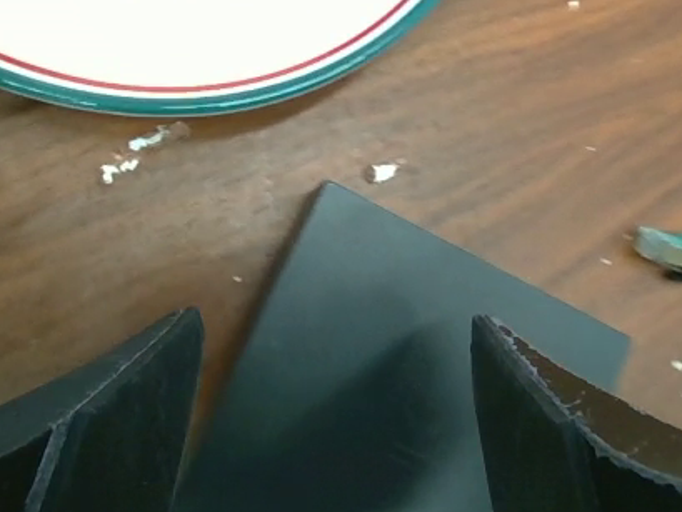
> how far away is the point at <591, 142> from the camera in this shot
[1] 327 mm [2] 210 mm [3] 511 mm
[2]
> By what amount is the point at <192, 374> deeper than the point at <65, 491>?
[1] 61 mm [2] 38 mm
[1]
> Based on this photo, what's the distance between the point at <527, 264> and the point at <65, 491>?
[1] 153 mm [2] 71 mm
[1]
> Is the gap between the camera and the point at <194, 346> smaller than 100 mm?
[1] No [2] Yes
[1]
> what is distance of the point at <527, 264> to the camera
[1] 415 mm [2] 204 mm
[2]
